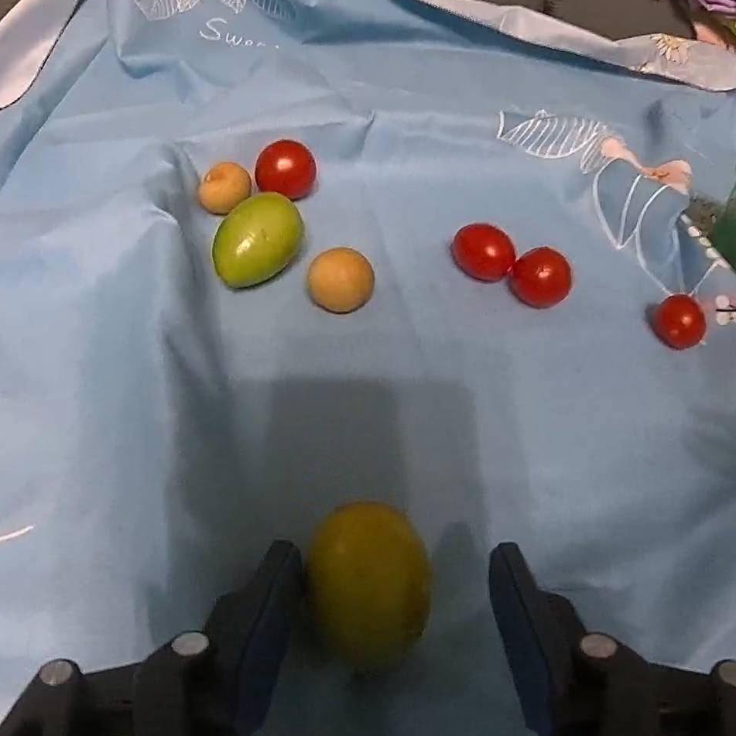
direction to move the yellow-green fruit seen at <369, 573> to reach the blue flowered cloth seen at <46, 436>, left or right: left
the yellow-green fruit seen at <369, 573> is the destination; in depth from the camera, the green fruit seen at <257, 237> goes closer
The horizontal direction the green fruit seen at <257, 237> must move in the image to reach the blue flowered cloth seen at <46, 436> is left.
